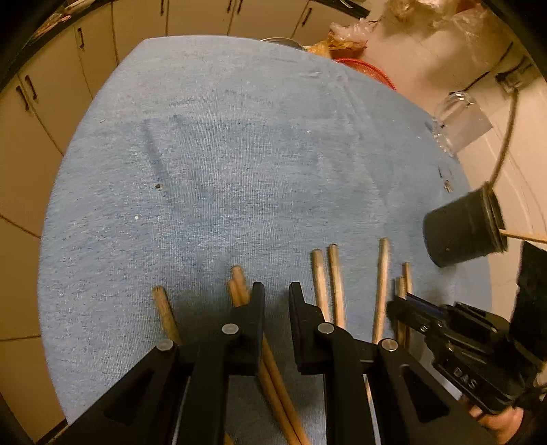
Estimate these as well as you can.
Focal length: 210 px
> depth from camera for the surface at (283, 219)
13.4 centimeters.
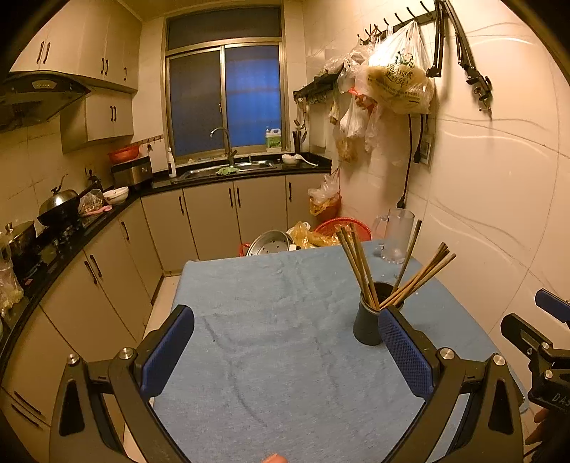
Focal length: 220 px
> depth from camera for the surface at (169, 144)
170.8 centimeters.
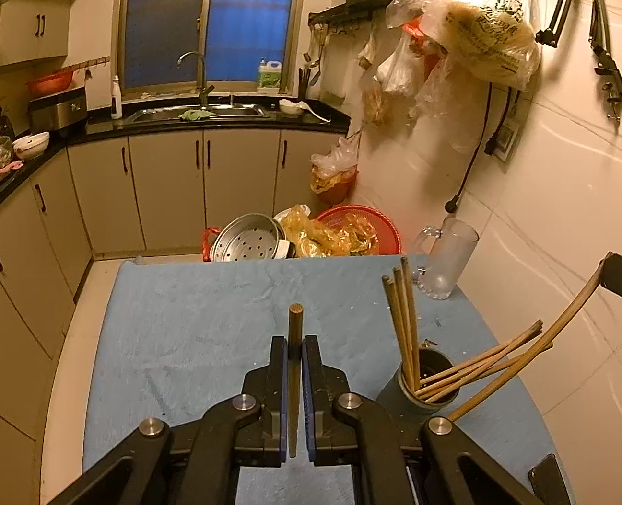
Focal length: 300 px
> depth from camera for the surface at (164, 284)
46.4 centimeters.
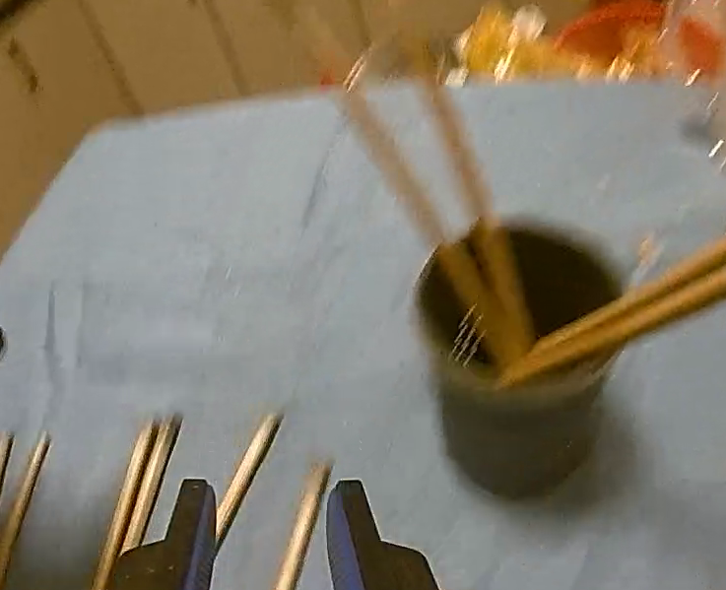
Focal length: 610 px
> depth from camera for the surface at (577, 113)
45.3 centimeters.
